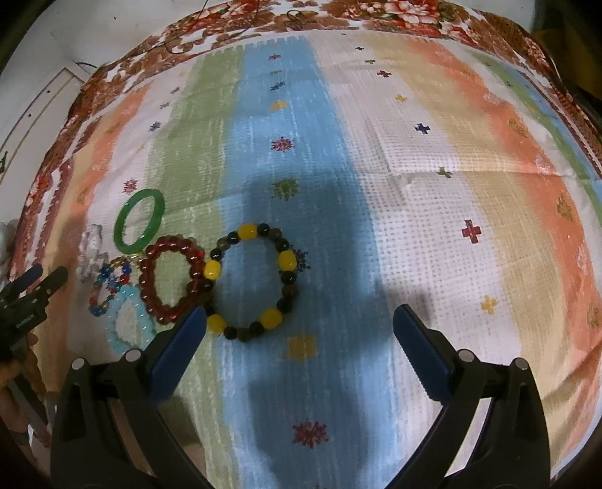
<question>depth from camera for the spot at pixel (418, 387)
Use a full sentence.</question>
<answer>From where the picture was taken, the spot at pixel (418, 387) is about 11.4 centimeters away.</answer>
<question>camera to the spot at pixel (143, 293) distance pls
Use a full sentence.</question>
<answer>The estimated depth of the spot at pixel (143, 293) from the camera is 16.3 centimeters.</answer>
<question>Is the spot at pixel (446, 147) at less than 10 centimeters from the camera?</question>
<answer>Nope</answer>
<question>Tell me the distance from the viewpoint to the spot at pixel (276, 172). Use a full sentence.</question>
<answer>The distance between the lens and the spot at pixel (276, 172) is 19.2 centimeters.</answer>
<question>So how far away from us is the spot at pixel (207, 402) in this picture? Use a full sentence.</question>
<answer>Relative to the camera, the spot at pixel (207, 402) sits at a depth of 12.7 centimeters.</answer>
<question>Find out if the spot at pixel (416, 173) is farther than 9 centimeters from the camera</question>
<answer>Yep</answer>
